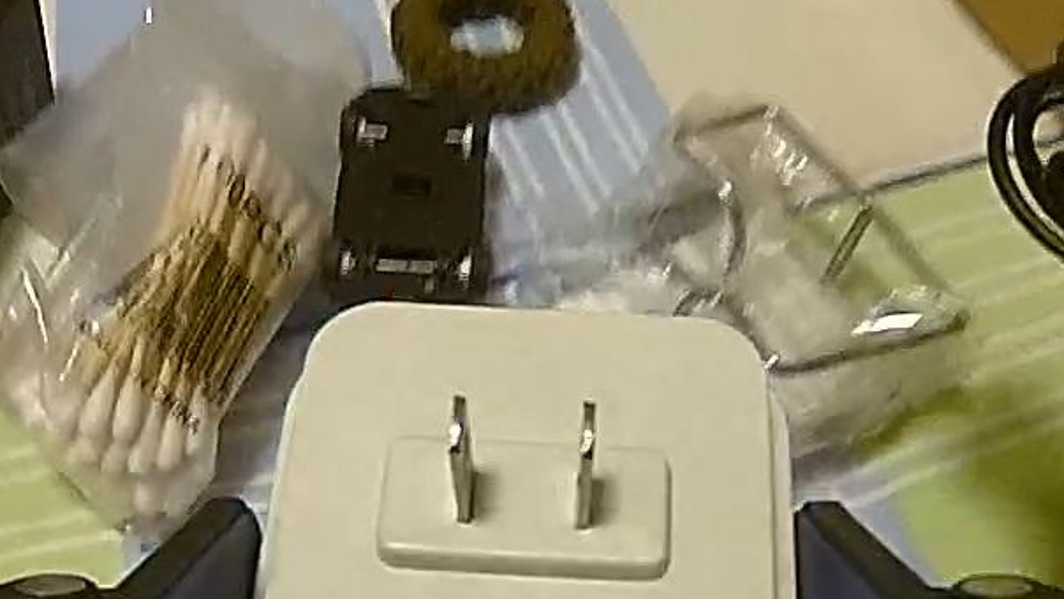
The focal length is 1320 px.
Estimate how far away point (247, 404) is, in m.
0.258
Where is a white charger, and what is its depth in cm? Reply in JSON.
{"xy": [529, 573], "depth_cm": 13.5}
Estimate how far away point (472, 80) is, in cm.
30.6
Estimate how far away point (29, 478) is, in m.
0.241
